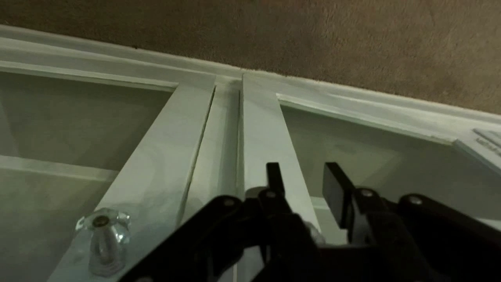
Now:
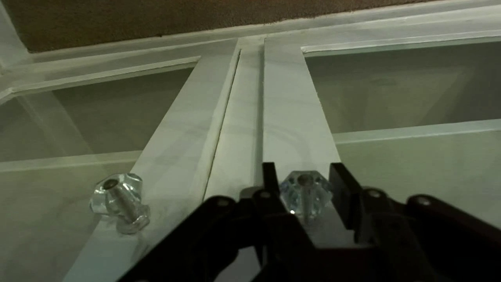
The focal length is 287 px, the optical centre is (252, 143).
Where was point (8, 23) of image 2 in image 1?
out of view
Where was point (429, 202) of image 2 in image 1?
on the gripper
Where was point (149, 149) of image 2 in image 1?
[124, 177]
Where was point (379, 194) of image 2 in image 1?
on the gripper
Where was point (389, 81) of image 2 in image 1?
[337, 148]
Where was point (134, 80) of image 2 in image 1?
[98, 86]
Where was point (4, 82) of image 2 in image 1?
out of view
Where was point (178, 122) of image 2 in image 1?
[155, 152]
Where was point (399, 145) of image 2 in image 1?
hidden
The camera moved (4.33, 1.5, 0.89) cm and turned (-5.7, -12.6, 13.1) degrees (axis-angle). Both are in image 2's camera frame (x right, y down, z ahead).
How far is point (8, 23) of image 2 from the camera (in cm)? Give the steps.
Same point in image 1: out of view, so can't triangulate
Estimated depth: about 61.7 cm
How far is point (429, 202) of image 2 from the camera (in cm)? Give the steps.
Same point in image 1: it moves with the camera, so can't triangulate
Estimated depth: about 11.8 cm
